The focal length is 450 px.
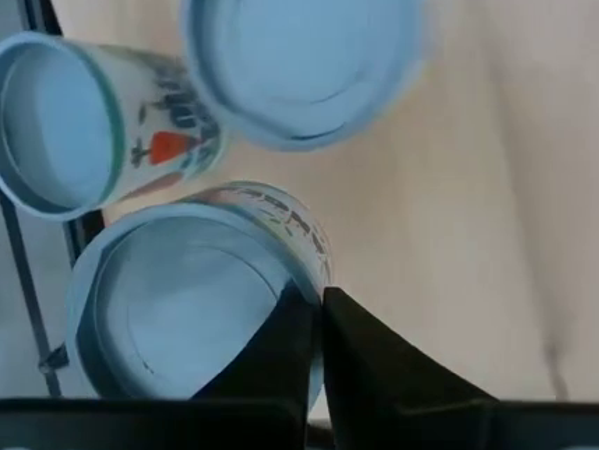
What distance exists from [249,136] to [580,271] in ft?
0.605

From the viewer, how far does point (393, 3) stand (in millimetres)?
112

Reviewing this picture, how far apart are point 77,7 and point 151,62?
0.097 meters

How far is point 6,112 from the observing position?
0.163m

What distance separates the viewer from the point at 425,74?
0.186 m

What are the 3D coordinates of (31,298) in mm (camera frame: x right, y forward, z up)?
(-937, 1511, -256)

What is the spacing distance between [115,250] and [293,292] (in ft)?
0.156

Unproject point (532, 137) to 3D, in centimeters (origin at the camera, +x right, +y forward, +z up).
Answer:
(10.9, 21.8, 4.1)

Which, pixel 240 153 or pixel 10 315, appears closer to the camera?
pixel 240 153

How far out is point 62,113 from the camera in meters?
0.157

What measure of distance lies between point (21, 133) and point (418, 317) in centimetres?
18.3

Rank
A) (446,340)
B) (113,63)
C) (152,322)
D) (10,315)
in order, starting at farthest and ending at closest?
(10,315) → (446,340) → (113,63) → (152,322)

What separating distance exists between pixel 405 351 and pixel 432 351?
0.491 feet

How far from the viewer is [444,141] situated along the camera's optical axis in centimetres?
19.0

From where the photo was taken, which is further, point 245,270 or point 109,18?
point 109,18

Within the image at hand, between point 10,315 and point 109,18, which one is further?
point 10,315

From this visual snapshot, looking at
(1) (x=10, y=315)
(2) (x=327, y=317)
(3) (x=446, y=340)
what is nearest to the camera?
(2) (x=327, y=317)

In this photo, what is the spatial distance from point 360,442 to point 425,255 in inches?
5.53

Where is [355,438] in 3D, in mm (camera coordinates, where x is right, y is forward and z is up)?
(9, 74, -35)

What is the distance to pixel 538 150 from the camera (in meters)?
0.219

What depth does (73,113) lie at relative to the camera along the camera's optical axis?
154 mm

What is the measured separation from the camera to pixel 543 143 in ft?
0.715

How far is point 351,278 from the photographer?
21.6cm
